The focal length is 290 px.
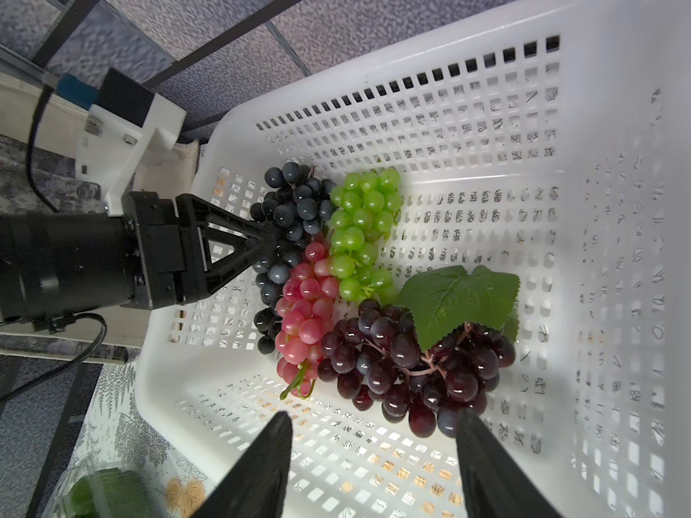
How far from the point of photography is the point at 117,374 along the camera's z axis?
1.715 feet

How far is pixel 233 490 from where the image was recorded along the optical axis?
65 mm

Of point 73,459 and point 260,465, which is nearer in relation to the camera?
point 260,465

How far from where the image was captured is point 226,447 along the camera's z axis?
0.190 meters

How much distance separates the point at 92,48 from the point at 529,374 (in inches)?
24.55

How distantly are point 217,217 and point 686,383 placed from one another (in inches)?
9.85

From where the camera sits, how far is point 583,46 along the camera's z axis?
0.146 m

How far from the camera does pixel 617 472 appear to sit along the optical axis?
10.9cm

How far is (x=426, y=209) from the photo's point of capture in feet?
0.837

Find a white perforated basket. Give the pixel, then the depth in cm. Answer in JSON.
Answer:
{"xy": [624, 225], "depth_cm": 12.8}

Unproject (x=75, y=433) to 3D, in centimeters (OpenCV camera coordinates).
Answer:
(-50.0, 30.3, 58.3)

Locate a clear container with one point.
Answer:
[99, 489]

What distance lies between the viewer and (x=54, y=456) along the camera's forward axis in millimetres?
565

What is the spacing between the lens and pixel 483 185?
0.231 m

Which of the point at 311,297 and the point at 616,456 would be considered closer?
the point at 616,456

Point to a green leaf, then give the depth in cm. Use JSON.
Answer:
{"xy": [458, 298], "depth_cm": 16.3}

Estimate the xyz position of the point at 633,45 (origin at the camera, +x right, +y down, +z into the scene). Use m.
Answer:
(0.135, -0.093, 0.125)

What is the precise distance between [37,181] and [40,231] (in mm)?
368

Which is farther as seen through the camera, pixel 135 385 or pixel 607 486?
pixel 135 385

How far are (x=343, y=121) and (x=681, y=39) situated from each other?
0.663 feet
